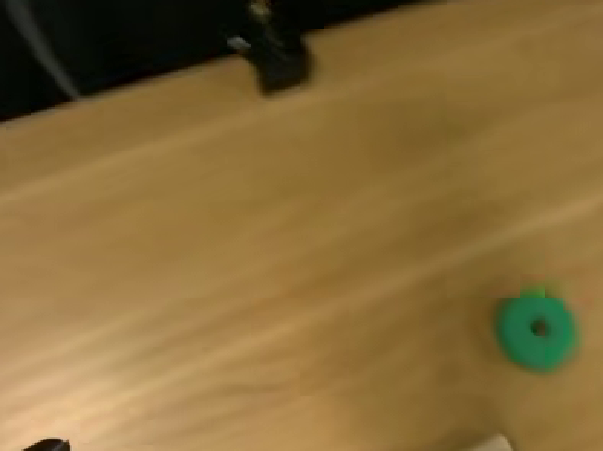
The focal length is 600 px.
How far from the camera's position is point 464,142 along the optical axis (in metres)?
0.49

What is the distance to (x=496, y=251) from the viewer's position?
446 millimetres

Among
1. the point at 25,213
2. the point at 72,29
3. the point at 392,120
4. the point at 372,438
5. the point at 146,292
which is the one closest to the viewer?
the point at 372,438

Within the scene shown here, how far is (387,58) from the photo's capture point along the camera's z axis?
0.53 m

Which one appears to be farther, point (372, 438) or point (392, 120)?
point (392, 120)

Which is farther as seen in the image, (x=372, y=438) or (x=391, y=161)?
(x=391, y=161)

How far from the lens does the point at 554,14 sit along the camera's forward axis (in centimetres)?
55.4

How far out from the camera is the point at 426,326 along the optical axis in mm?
420

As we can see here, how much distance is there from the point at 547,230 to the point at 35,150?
40.1 centimetres

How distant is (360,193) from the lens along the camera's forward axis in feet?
1.54

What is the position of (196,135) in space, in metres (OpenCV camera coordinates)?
(-0.082, -0.071, 0.491)

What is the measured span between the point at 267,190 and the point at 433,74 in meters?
0.18

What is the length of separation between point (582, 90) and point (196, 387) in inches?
16.01

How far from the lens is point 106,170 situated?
1.562 feet

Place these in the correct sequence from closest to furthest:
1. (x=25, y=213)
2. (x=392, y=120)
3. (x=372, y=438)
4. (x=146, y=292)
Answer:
(x=372, y=438), (x=146, y=292), (x=25, y=213), (x=392, y=120)

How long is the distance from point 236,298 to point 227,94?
0.589 ft

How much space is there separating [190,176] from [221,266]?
80 mm

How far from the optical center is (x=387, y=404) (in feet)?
1.30

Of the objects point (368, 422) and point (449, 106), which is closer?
point (368, 422)

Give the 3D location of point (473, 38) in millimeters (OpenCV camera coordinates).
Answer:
(155, -168, 539)

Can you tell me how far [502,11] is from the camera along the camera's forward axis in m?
0.56

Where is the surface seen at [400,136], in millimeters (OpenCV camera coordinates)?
(81, -72, 492)

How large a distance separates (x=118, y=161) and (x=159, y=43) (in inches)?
6.29
